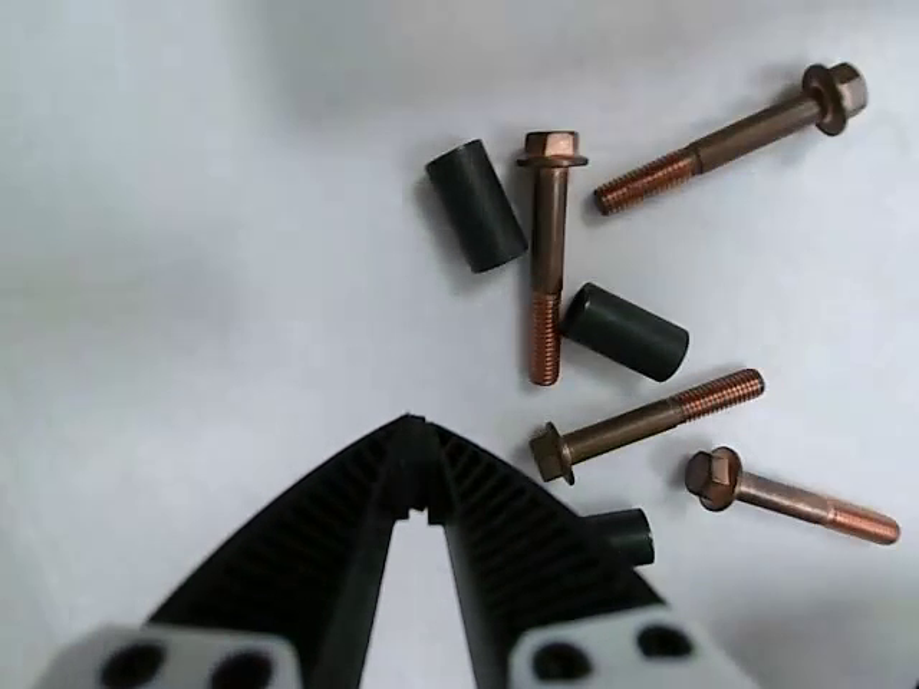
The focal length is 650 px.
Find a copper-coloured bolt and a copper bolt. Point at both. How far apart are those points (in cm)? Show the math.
Copper-coloured bolt: at (550, 151), depth ≈ 17.8 cm
Copper bolt: at (556, 452), depth ≈ 19.7 cm
Difference across the image ≈ 8.6 cm
Depth difference = 19.7 - 17.8 = 1.9 cm
Total distance = sqrt(difference across the image^2 + depth difference^2) = sqrt(8.6^2 + 1.9^2) = 8.8 cm
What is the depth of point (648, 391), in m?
0.209
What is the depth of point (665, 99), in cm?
19.1
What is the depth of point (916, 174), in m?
0.195
